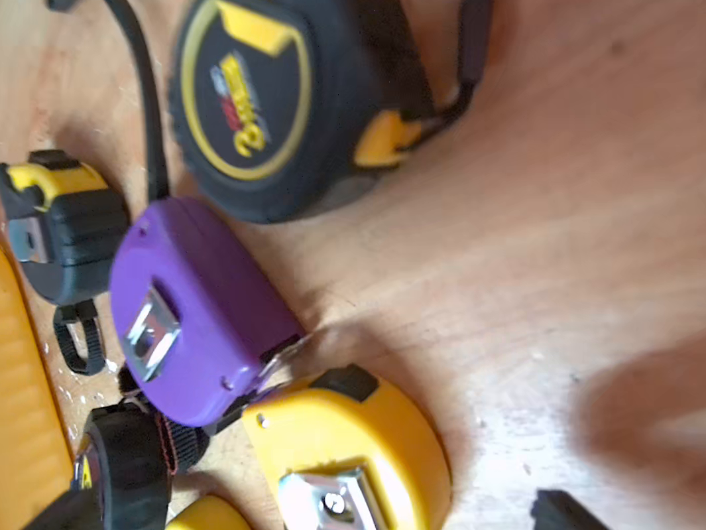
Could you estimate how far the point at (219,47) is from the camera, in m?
About 0.101 meters

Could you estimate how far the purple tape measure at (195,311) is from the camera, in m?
About 0.139 meters

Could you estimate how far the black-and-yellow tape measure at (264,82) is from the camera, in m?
About 0.096 meters

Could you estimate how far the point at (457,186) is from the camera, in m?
About 0.113 meters

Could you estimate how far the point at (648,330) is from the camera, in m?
About 0.097 meters

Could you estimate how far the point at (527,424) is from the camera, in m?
About 0.117 meters

